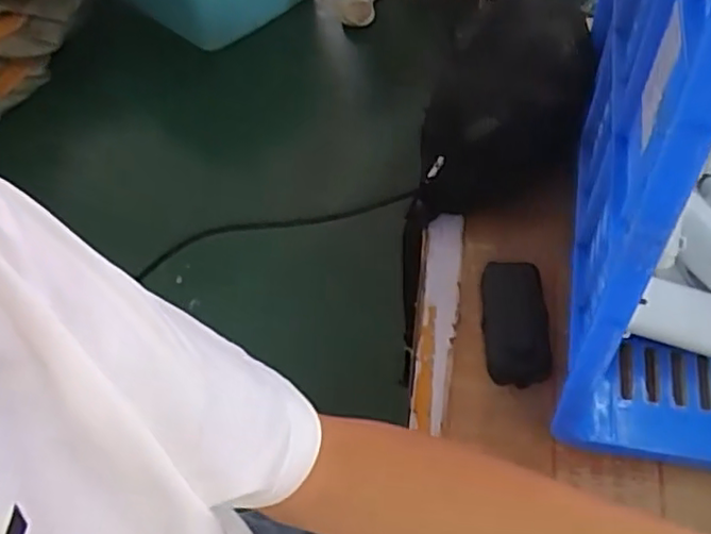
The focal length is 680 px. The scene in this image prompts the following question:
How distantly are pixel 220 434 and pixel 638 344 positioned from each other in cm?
32.4

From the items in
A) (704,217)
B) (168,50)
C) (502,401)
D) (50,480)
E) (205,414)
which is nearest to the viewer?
(50,480)

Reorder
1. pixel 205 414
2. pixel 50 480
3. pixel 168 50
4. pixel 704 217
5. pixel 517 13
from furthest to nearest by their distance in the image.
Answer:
pixel 168 50 → pixel 517 13 → pixel 704 217 → pixel 205 414 → pixel 50 480

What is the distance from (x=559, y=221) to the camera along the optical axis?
588mm

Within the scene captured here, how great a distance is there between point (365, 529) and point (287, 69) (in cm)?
168.9

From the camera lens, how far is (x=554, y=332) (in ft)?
1.887

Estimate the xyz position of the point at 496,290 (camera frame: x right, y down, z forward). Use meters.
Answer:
(0.120, 0.020, 0.567)

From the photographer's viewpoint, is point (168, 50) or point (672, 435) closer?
point (672, 435)

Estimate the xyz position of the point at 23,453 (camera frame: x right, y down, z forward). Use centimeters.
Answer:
(-13.0, 7.3, 27.3)

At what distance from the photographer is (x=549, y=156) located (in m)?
0.602

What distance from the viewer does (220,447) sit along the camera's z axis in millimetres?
356

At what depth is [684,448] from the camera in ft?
1.513

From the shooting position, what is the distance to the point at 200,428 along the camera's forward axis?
1.141 ft

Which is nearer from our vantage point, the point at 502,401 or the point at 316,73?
the point at 502,401

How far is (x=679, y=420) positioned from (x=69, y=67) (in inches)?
71.11

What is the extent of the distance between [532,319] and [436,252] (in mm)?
130

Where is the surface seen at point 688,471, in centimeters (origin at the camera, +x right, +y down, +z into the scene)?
(23.6, 14.5, 46.9)

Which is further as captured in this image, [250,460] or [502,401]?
[502,401]

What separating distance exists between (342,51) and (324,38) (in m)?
0.069

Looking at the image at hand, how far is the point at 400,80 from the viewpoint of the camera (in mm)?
1776

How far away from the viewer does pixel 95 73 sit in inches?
73.73

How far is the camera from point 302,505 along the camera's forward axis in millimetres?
407

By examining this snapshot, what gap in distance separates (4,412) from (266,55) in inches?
69.61
